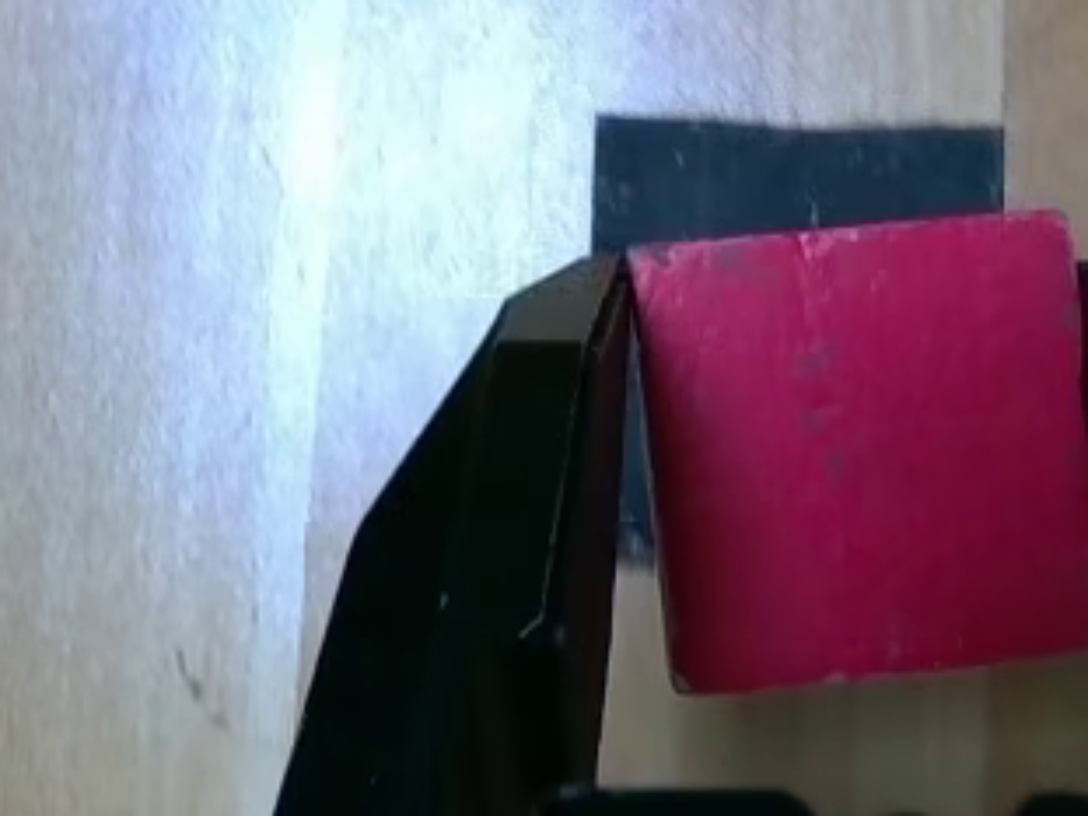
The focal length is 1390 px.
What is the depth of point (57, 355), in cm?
16.4
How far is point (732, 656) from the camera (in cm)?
11.7
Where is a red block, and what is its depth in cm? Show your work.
Pixel: (862, 446)
Opposite edges: (851, 229), (892, 675)
Span in the image = √((892 - 851)² + (675 - 229)²) = 448 px
True span ≈ 3.8 cm
Distance from the camera = focal length × true span / span in the image = 1390 × 3.8 / 448 = 11.8 cm
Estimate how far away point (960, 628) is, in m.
0.117
